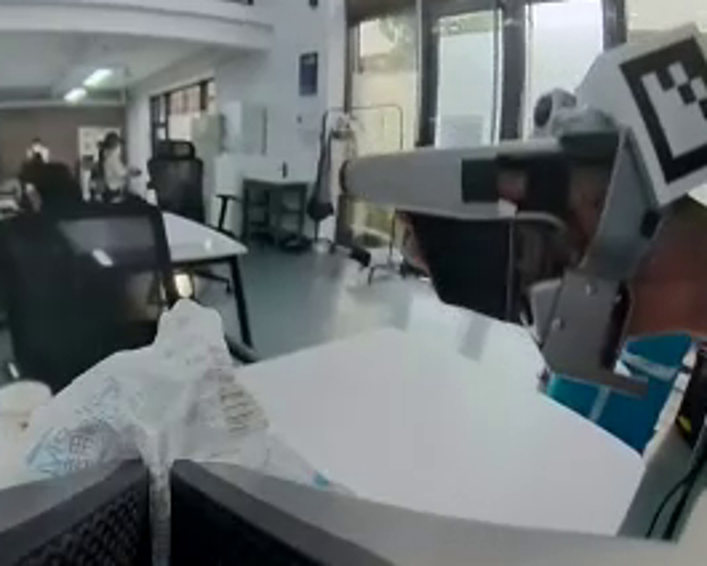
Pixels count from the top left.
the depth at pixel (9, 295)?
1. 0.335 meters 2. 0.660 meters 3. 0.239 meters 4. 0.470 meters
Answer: 2
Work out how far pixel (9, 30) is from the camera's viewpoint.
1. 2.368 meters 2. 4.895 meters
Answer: 1
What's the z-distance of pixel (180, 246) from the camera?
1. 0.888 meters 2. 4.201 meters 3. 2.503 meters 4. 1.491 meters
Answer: 4
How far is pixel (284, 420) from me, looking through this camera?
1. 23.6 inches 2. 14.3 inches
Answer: 1
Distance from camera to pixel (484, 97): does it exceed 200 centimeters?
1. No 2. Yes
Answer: 2
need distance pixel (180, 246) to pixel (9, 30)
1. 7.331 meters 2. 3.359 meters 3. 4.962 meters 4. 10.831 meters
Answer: 2
